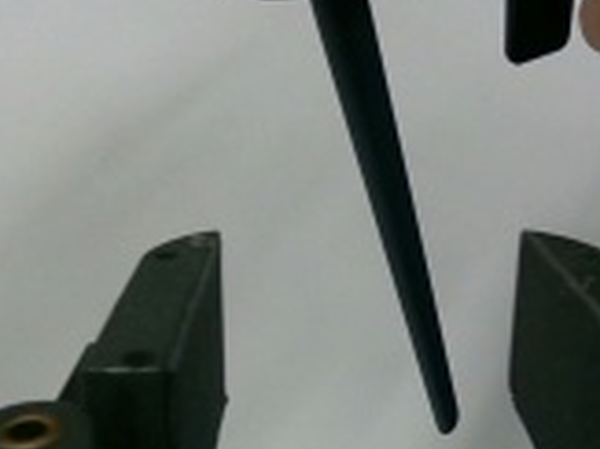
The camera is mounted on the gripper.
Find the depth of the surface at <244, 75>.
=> Approximately 37.9 centimetres.
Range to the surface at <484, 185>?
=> Approximately 35.2 centimetres.
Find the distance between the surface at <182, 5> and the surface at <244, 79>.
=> Approximately 6.3 centimetres.
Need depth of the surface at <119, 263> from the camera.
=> Approximately 29.6 centimetres.
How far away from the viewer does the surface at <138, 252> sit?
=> Approximately 30.0 centimetres.
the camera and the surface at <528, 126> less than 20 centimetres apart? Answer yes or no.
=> No.
